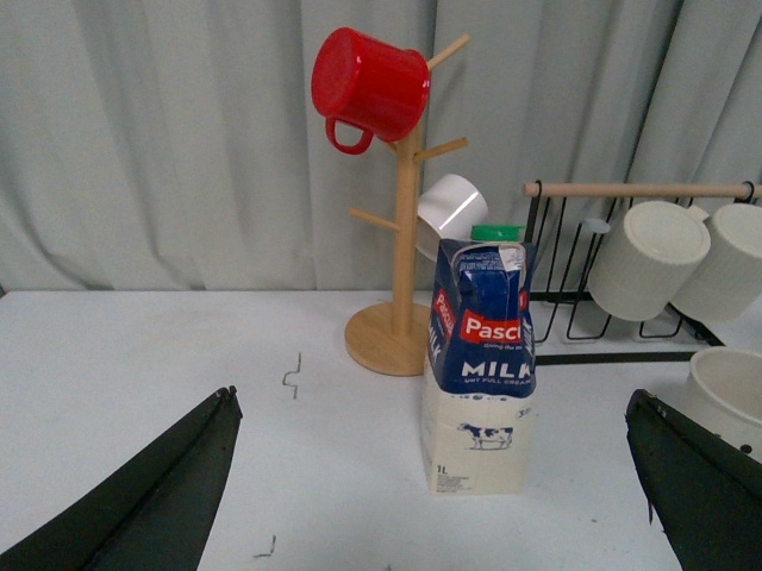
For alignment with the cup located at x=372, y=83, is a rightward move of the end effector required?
no
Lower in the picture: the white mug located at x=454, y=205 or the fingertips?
The fingertips are lower in the picture.
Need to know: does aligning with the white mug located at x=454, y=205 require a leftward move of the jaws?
no
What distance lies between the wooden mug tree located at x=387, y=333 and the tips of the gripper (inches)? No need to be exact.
Close to 17 inches.
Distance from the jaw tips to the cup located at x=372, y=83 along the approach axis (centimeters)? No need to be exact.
Around 29 centimeters forward.
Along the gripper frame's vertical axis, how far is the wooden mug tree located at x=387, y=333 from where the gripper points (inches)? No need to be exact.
It's 9 inches down in the gripper's frame.
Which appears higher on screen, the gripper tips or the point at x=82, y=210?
In the frame, the point at x=82, y=210 appears higher than the gripper tips.
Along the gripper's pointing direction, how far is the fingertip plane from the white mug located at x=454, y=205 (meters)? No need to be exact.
Approx. 0.36 meters.
